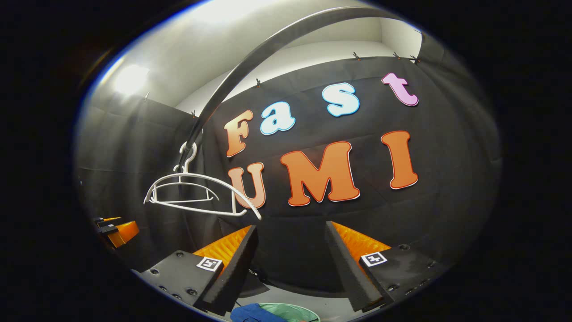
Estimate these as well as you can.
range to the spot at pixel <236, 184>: 90.3 cm
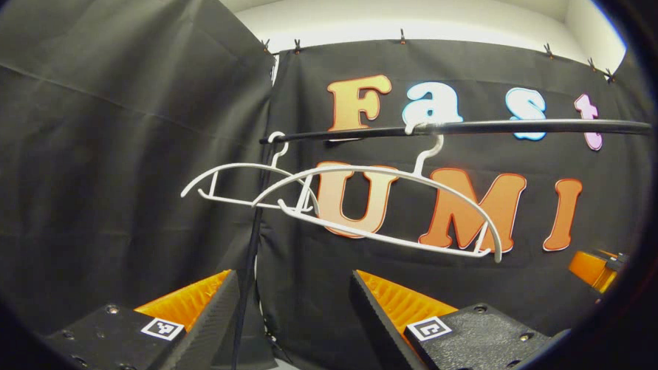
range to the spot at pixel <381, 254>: 75.4 cm
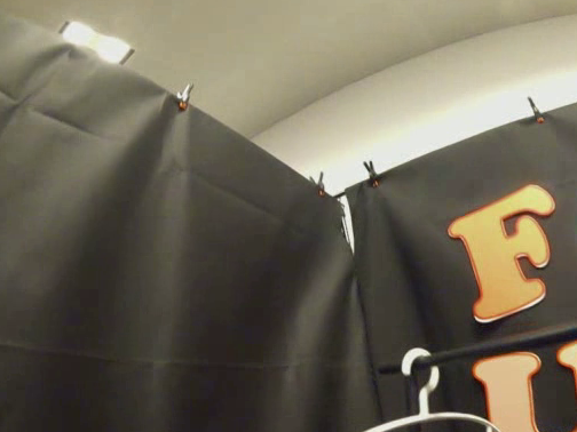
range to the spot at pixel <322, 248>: 98.0 cm
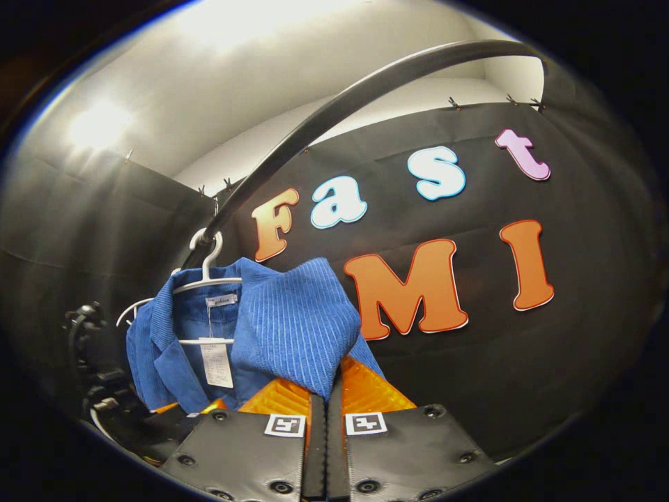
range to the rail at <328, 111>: 11.0 cm
